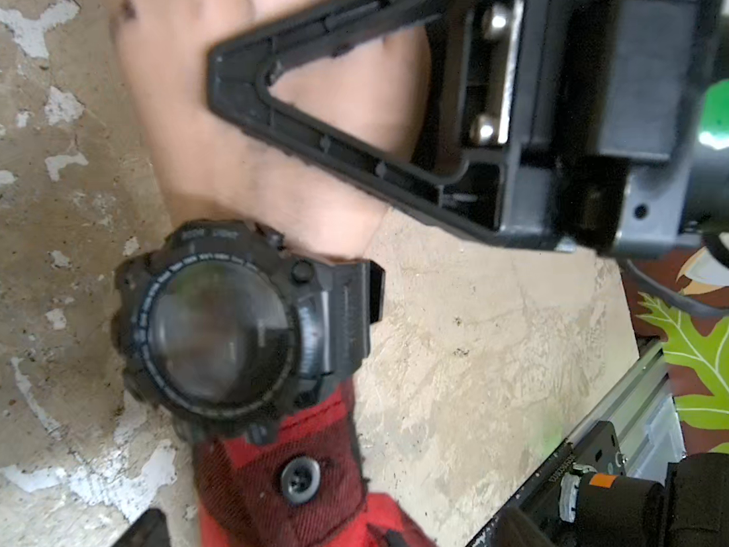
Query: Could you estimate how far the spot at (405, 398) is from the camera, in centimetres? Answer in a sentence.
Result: The camera sees the spot at (405, 398) at a depth of 28.6 cm.
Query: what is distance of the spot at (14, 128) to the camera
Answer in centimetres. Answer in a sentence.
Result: The image puts the spot at (14, 128) at a depth of 16.6 cm.
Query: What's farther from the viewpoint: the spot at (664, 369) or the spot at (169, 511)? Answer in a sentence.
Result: Comparing the spot at (169, 511) and the spot at (664, 369), the more distant object is the spot at (664, 369).
